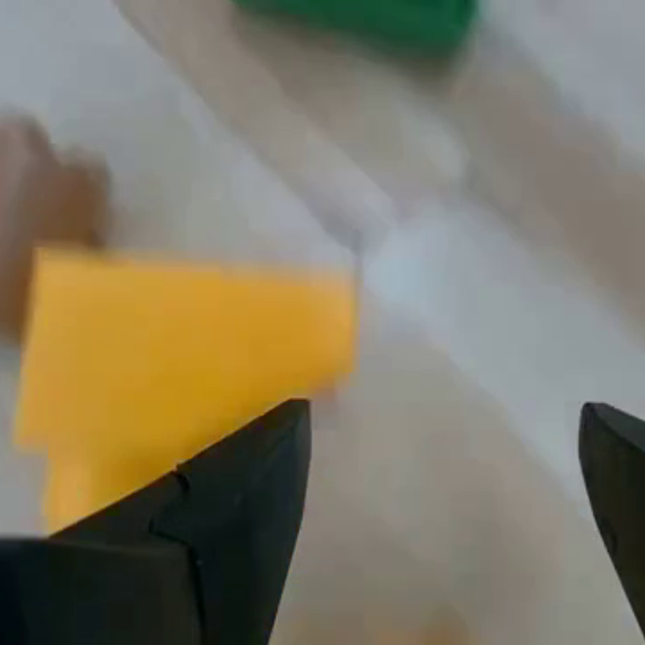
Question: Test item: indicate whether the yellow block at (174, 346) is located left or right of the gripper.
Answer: Left for the yellow block at (174, 346).

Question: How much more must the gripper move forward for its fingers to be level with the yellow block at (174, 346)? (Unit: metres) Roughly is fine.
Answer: The yellow block at (174, 346): 0.01 m.

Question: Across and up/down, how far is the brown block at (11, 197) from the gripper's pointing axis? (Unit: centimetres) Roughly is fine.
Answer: It's 9 cm to the left and 4 cm up in the gripper's frame.

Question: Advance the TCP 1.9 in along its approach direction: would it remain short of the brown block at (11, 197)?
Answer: No

